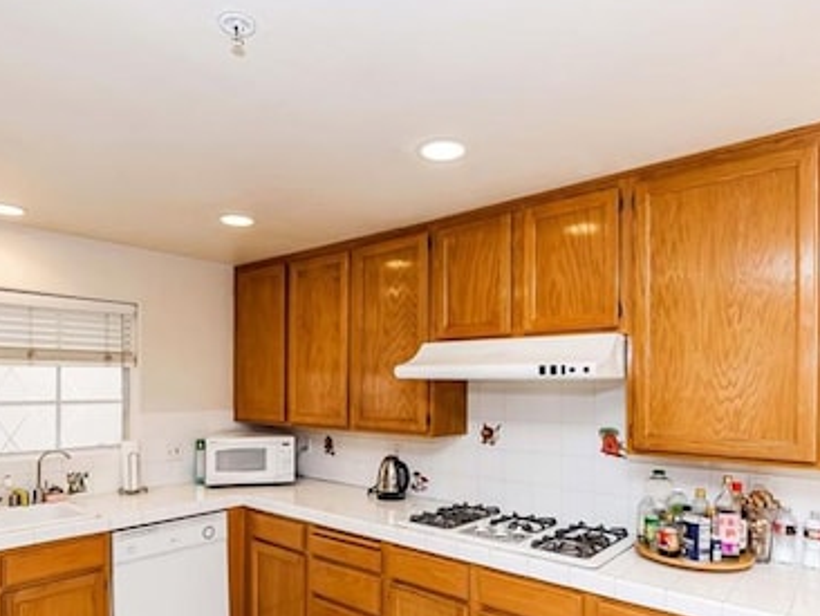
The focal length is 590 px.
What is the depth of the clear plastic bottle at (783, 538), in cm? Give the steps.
Opposite edges: (786, 506), (785, 563)
Physical size ~ 19.9 cm
Size in pixels = sqrt((786 - 785)**2 + (563 - 506)**2) = 57 px
Depth = focal length * physical size / size in pixels = 590 * 19.9 / 57 = 206.0 cm
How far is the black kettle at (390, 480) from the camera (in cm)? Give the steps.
Opposite edges: (390, 454), (390, 500)
Physical size ~ 24.7 cm
Size in pixels = 500 - 454 = 46 px
Depth = focal length * physical size / size in pixels = 590 * 24.7 / 46 = 316.8 cm
